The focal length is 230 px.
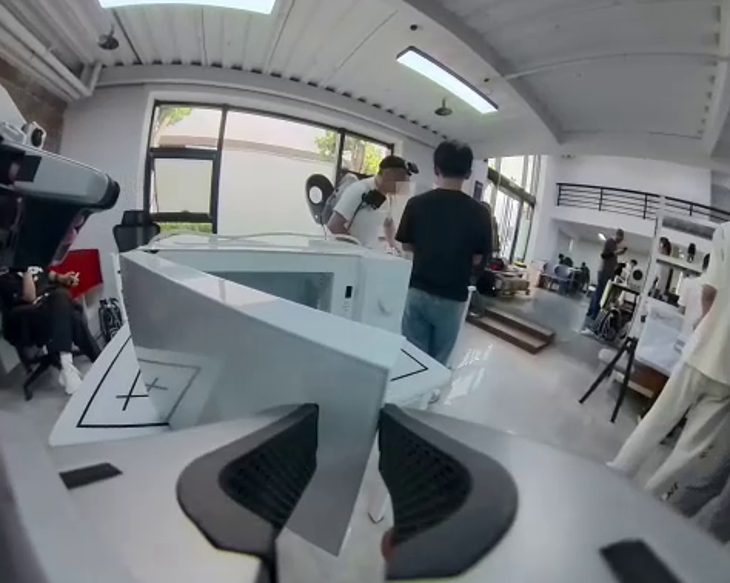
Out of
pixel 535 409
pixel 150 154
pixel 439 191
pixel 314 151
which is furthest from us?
pixel 314 151

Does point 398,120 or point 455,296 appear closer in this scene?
point 455,296

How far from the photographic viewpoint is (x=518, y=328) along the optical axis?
294.5 cm

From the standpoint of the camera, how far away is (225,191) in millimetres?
2642

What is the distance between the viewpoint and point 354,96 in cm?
261.3

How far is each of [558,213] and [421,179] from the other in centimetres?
394.4

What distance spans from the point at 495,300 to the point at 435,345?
10.700 ft

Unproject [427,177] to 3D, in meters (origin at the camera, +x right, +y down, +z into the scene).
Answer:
(1.099, -1.981, 3.781)

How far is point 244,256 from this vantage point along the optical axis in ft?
1.060

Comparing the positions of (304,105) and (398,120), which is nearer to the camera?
(304,105)

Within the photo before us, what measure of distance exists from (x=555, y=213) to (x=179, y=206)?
757.5 cm

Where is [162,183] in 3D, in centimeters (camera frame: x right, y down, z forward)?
(-256.3, -139.7, 221.5)

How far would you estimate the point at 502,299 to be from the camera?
407.7 cm

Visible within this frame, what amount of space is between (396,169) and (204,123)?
8.953ft

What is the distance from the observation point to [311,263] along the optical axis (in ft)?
1.257

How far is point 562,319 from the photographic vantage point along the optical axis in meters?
3.400

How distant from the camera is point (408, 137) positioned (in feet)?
11.088

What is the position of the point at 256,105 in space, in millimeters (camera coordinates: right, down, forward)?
(-1372, -2432, 2364)

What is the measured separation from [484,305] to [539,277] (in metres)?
3.219

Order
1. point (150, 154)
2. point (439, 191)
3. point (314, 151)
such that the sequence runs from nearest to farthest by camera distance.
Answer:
1. point (439, 191)
2. point (150, 154)
3. point (314, 151)

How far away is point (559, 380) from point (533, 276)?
174.33 inches

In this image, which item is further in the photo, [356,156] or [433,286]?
[356,156]

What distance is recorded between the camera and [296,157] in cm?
296.3
